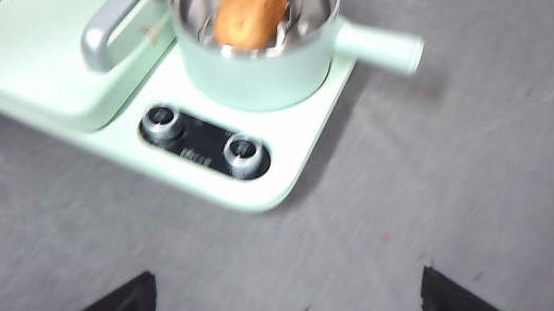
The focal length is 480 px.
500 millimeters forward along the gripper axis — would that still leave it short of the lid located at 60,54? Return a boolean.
False
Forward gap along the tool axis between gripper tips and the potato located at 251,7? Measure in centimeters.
~35.8 centimeters
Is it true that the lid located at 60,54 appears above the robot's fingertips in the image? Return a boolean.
True
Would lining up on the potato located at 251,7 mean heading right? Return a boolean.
False
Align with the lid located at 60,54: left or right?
Left
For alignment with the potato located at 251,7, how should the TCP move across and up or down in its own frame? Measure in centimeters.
Left 3.3 centimeters, up 5.2 centimeters
